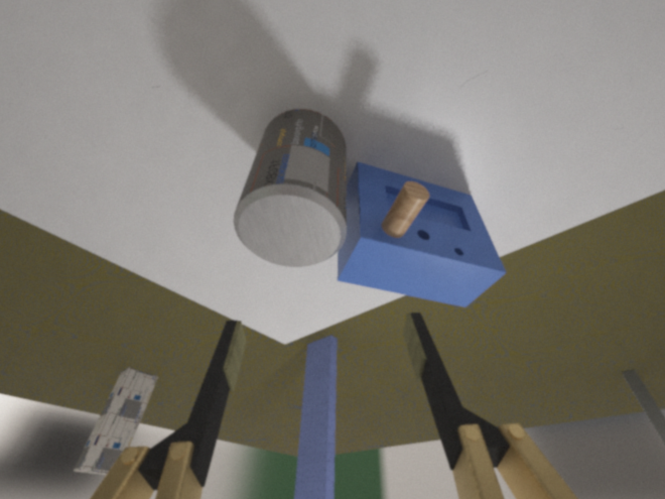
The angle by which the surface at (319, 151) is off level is 90 degrees.
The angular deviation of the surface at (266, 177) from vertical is 0 degrees.
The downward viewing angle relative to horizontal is 42 degrees.
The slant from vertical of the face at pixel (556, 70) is 90 degrees.
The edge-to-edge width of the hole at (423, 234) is 1.1 centimeters.
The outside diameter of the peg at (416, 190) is 1.9 centimeters.
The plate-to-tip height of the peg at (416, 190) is 3.8 centimeters.
